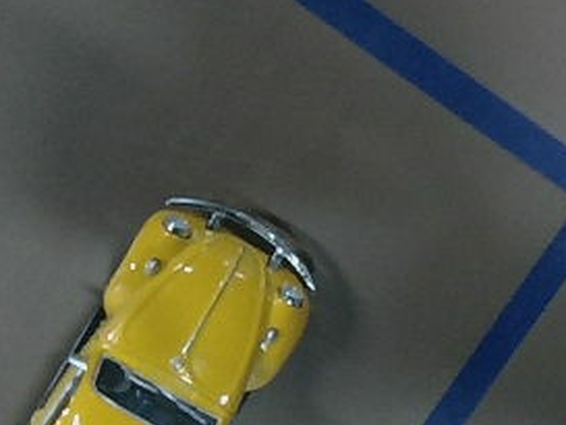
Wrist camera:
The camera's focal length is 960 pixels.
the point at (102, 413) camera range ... 22.8cm.
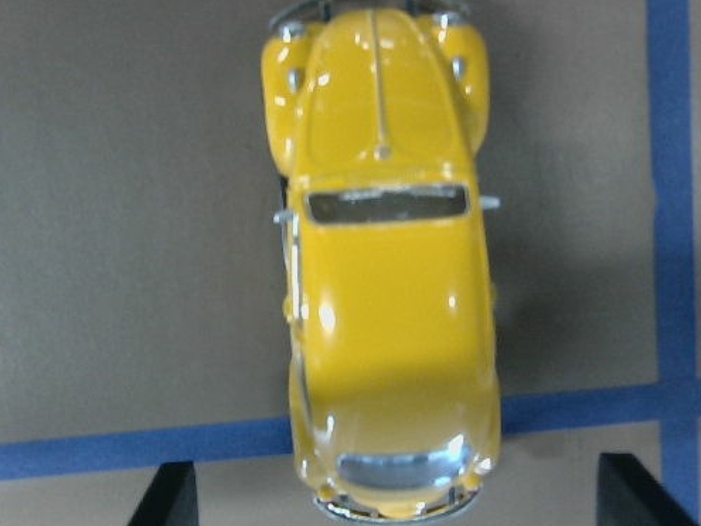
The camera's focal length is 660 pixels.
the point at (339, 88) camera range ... 13.0cm.
